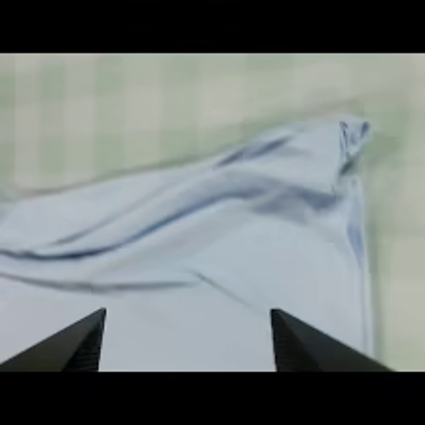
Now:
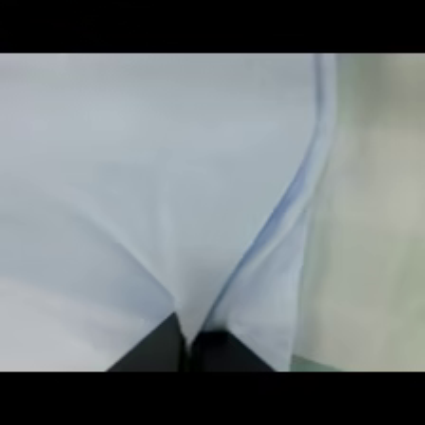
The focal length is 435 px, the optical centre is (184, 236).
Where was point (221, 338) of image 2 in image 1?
on the gripper
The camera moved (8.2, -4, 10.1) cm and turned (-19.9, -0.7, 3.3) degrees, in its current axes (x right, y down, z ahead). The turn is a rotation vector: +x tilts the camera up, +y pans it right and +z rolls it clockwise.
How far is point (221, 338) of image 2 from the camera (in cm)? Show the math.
In image 1: it moves with the camera, so can't triangulate
Estimated depth ≈ 15.8 cm
